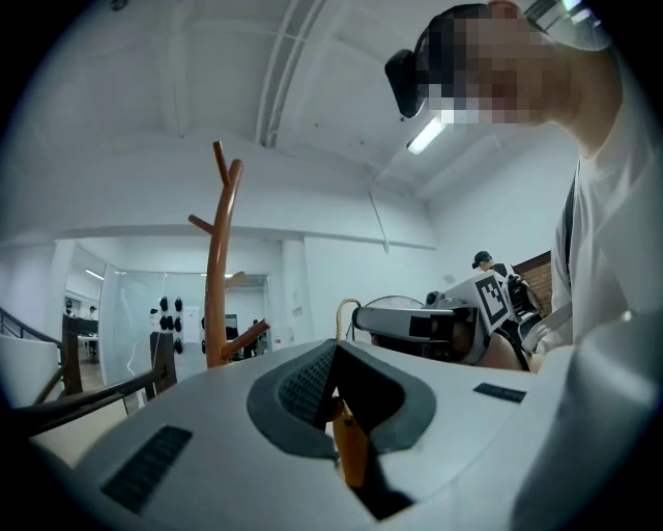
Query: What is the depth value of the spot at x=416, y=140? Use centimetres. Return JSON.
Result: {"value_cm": 131.7}
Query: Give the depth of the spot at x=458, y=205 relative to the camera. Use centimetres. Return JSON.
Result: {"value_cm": 219.6}
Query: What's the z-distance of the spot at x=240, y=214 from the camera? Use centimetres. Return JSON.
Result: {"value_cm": 129.0}
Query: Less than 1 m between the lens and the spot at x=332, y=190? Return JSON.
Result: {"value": false}
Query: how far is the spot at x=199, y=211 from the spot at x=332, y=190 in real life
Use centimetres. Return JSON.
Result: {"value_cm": 148.0}
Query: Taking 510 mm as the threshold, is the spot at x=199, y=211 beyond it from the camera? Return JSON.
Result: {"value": true}
